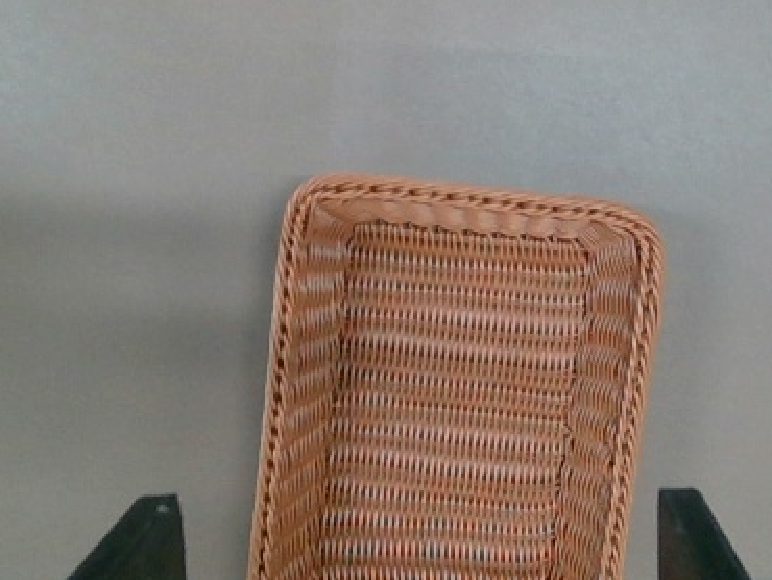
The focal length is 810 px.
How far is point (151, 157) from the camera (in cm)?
56.4
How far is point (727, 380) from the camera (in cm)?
57.5
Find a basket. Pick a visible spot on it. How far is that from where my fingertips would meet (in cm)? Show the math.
Where the fingertips would meet: pixel (421, 505), depth ~ 16.4 cm
Basket: pixel (462, 332), depth ~ 57.0 cm
Forward = object depth - fingertip depth = 57.0 - 16.4 = 40.6 cm
Right of the fingertips ~ 0.2 cm
Down from the fingertips ~ 2.5 cm
Total distance = sqrt(forward**2 + right**2 + down**2) = sqrt(40.6**2 + 0.2**2 + 2.5**2) = 40.7 cm
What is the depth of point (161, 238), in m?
0.568
